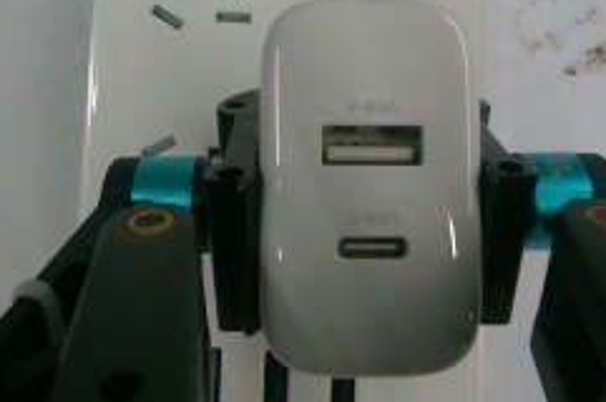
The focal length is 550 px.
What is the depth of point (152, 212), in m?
0.078
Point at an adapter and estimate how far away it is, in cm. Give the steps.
Pixel: (368, 134)
Edge pixels: (369, 1), (369, 373)
Size in pixels = 373 - 1 = 372 px
True size: about 5.6 cm
Depth = focal length * true size / size in pixels = 550 * 5.6 / 372 = 8.3 cm
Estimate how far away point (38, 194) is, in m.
0.144
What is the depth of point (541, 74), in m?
0.148
